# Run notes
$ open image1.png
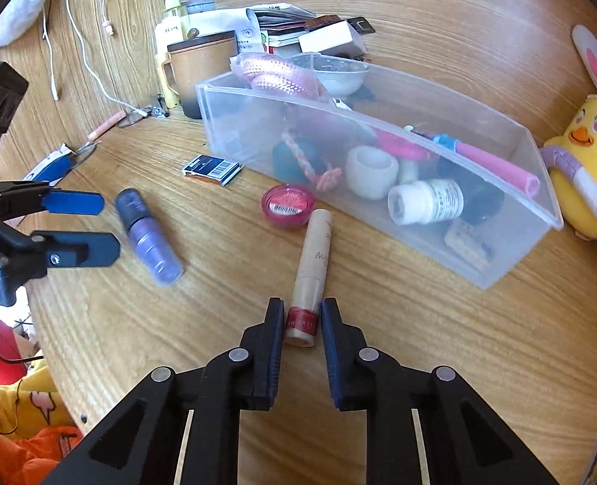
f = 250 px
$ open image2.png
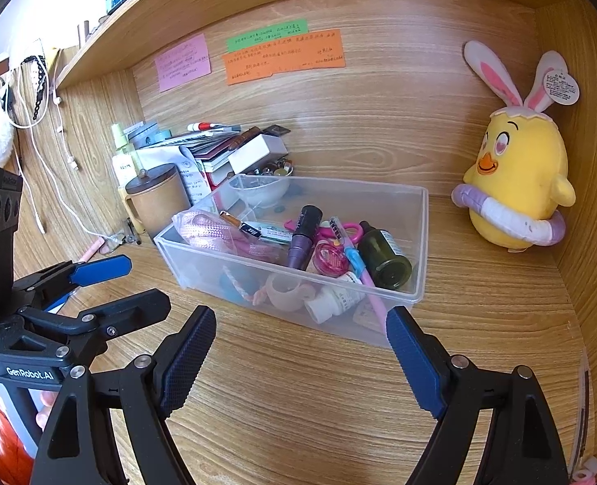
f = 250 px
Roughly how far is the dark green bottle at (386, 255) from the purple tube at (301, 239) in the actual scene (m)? 0.095 metres
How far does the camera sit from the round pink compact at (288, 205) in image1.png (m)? 0.165 metres
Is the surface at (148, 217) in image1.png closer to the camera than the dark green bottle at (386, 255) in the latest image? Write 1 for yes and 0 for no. 1
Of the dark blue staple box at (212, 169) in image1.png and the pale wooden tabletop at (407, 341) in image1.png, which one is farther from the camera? the dark blue staple box
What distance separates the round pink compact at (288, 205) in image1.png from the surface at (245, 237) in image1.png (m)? 0.036 metres
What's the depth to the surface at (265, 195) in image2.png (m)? 0.355 metres
